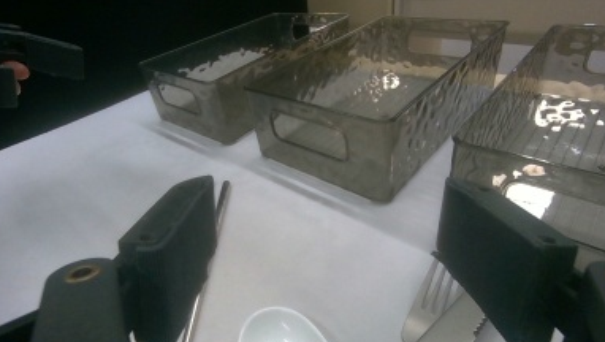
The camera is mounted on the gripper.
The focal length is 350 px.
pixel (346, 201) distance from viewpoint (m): 0.29
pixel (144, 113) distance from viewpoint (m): 0.49
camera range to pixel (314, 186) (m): 0.31
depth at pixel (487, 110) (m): 0.24
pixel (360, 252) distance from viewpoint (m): 0.24
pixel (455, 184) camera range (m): 0.08
